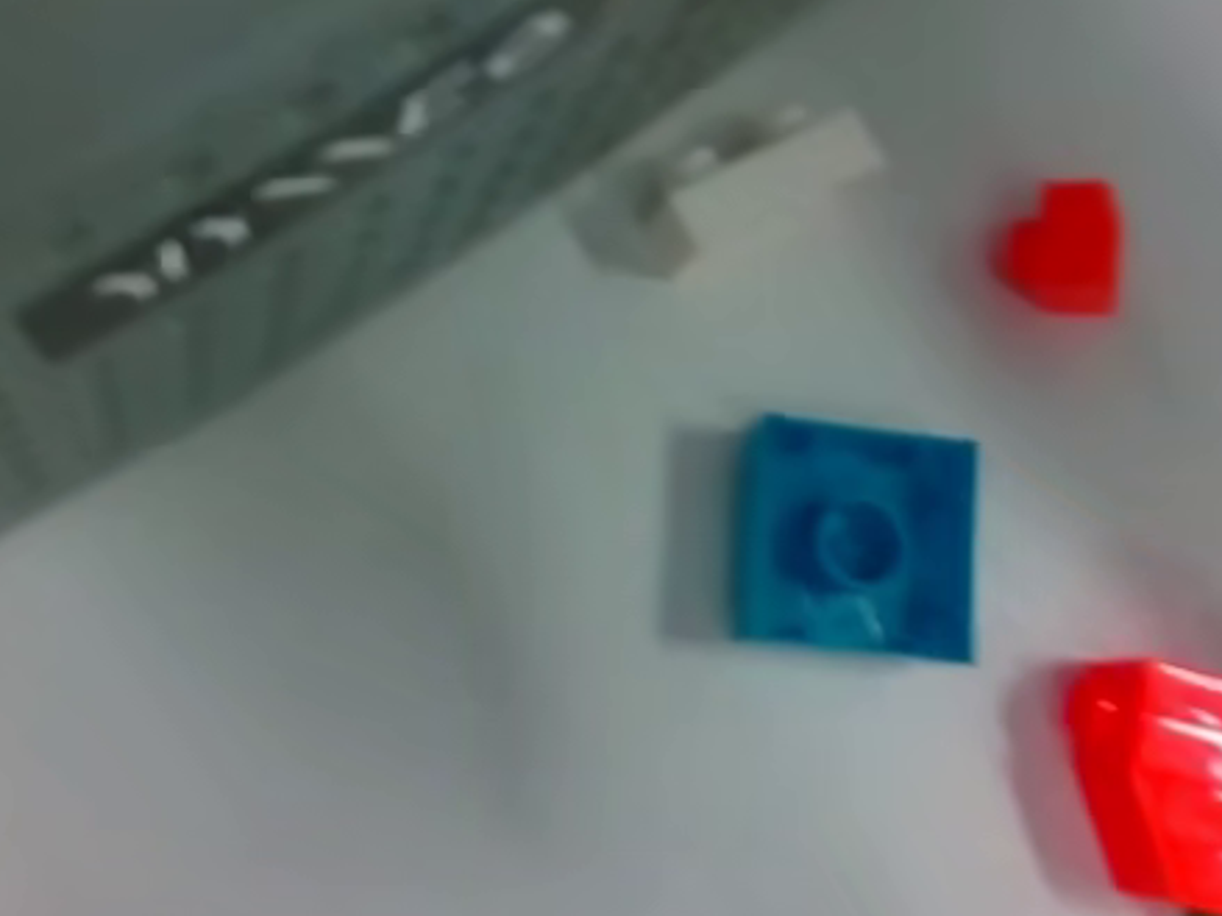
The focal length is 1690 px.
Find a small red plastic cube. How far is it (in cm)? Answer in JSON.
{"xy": [1167, 736], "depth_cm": 23.6}
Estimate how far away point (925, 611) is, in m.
0.24
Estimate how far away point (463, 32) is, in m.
0.13
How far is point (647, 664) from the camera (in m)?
0.24
